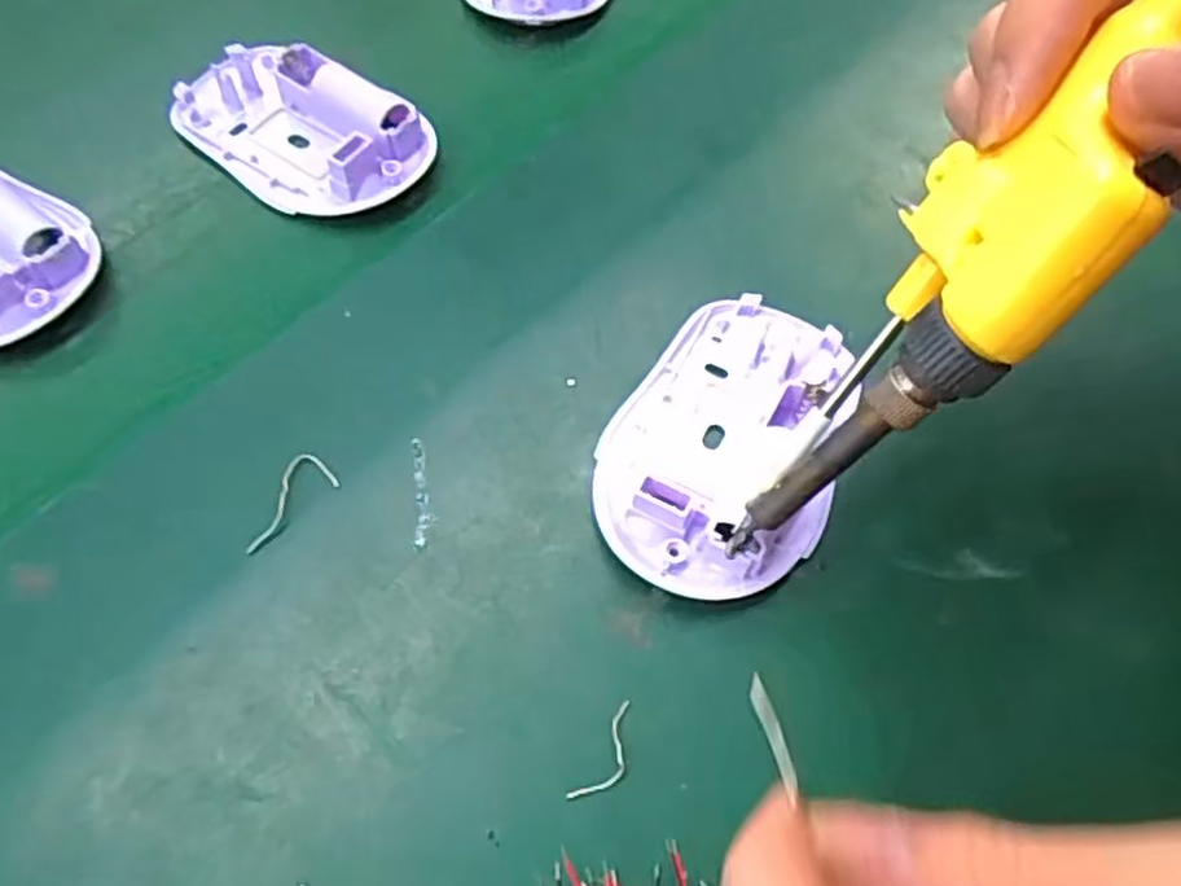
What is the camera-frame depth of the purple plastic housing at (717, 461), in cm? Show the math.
Edge pixels: (727, 298), (725, 601)
True size across the line of sight: about 8.4 cm
Apparent size = sqrt((727 - 725)^2 + (601 - 298)^2) = 303 px
Focal length: about 920 px
Depth = focal length * true size / apparent size = 920 * 8.4 / 303 = 25.5 cm
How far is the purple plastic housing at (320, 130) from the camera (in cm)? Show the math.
Edge pixels: (201, 73), (410, 189)
True size across the line of sight: about 8.0 cm
Apparent size = sqrt((410 - 201)^2 + (189 - 73)^2) = 239 px
Depth = focal length * true size / apparent size = 920 * 8.0 / 239 = 30.8 cm
